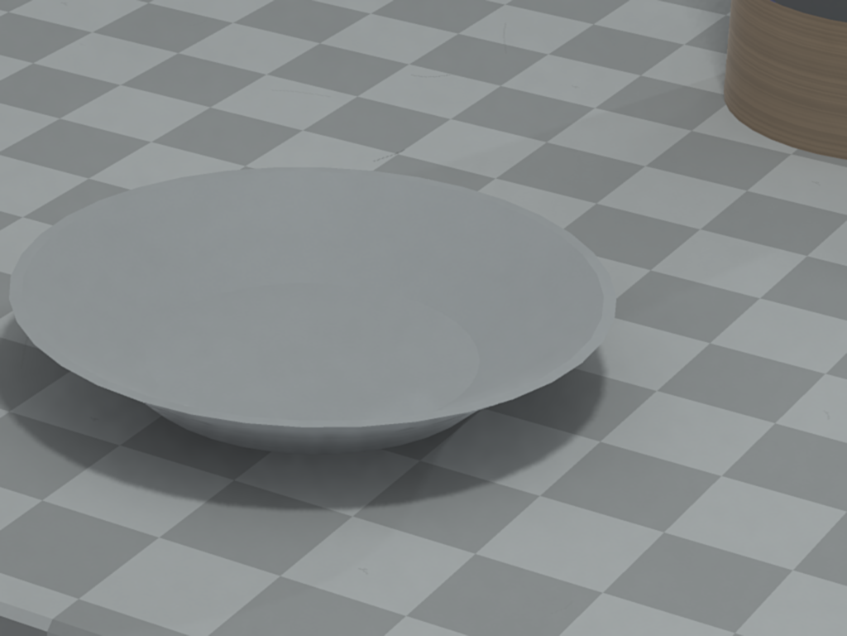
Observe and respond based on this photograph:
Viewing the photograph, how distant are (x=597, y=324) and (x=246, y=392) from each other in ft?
0.272

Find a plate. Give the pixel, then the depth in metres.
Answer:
(312, 304), 0.800 metres

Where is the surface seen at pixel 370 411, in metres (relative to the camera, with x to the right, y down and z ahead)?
(-0.012, 0.022, 0.749)

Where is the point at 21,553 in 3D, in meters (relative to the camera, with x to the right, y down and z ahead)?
(-0.086, 0.050, 0.694)

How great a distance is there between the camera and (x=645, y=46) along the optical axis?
97.9cm

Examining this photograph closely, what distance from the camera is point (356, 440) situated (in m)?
0.729

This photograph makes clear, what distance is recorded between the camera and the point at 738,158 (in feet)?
2.964

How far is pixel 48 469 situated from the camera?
2.386ft

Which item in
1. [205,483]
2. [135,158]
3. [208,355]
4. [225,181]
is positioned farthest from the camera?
[135,158]

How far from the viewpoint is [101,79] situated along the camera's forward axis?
0.940 meters

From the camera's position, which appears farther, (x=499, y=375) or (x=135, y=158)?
(x=135, y=158)

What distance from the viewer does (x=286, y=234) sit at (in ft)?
2.686

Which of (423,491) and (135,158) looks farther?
(135,158)

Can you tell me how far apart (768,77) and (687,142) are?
0.094 ft

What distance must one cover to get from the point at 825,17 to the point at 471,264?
5.80 inches

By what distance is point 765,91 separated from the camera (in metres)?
0.914

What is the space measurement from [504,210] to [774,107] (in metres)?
0.131

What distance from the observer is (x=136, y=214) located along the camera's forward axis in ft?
2.652
